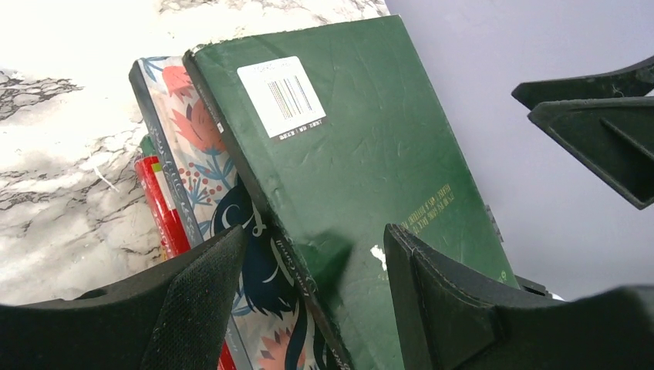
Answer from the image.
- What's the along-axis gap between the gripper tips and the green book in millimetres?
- about 58 mm
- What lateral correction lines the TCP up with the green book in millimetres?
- right 2 mm
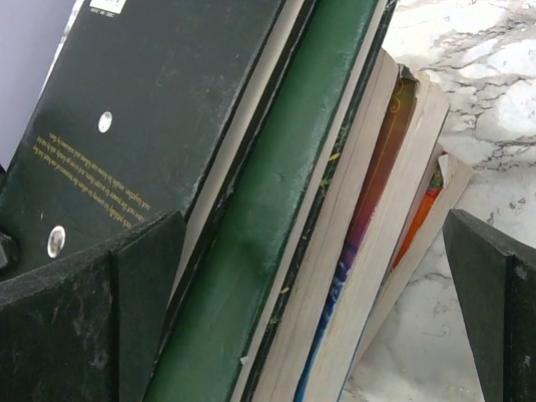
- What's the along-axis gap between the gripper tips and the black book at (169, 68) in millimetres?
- about 64 mm
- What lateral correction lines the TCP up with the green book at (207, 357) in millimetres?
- left 37 mm
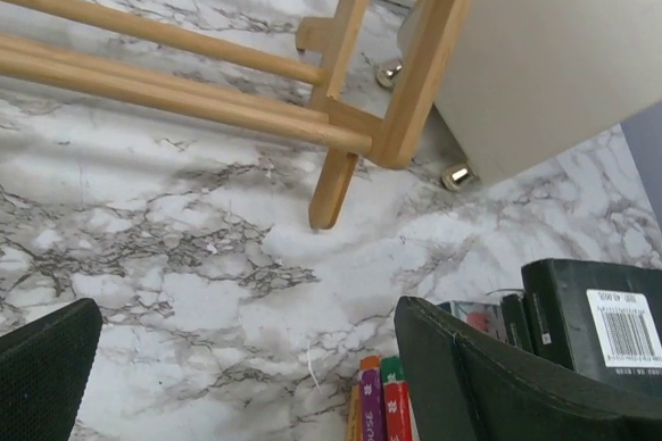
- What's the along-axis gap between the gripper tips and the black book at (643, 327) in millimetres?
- about 22 mm
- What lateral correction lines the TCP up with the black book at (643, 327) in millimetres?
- right 165 mm
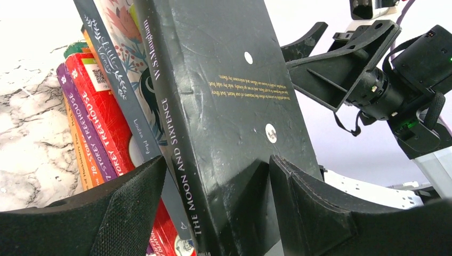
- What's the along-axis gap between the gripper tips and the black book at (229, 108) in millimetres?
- about 16 mm
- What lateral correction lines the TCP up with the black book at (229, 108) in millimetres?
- right 8 mm
